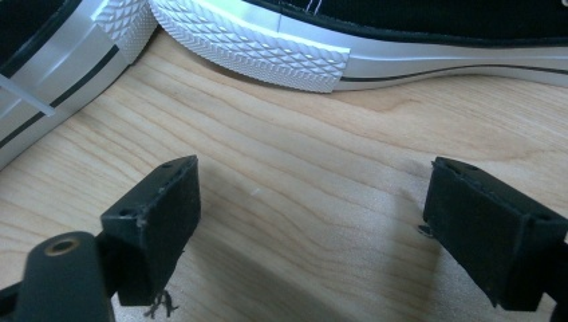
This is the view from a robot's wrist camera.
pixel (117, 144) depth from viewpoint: 12 centimetres
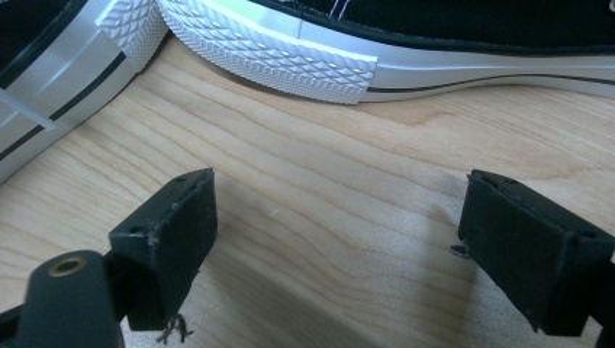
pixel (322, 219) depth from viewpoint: 11 centimetres
